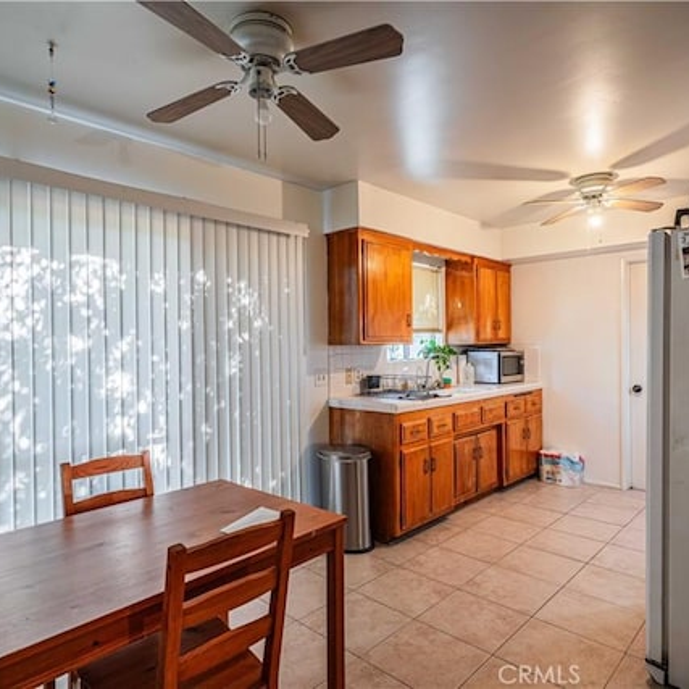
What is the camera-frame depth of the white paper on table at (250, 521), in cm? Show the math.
Opposite edges: (220, 529), (280, 512)
True span across the view ≈ 21.8 cm
Span in pixels = √((280 − 220)² + (529 − 512)²) = 62 px
Focal length ≈ 510 px
Depth = focal length × true span / span in pixels = 510 × 21.8 / 62 = 179.3 cm
